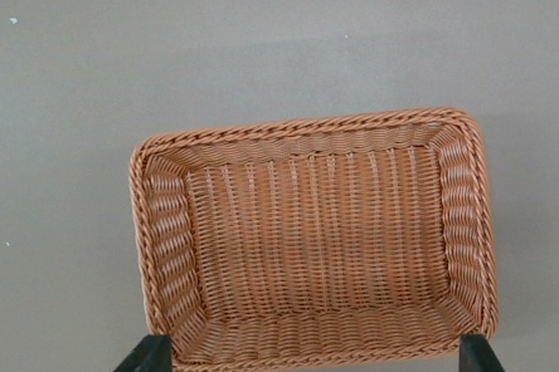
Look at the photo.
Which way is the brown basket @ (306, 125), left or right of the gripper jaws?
left
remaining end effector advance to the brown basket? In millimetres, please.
308
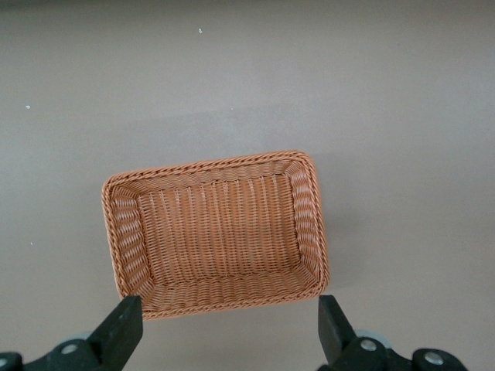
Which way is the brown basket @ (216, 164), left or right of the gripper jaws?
left
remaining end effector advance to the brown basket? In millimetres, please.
313
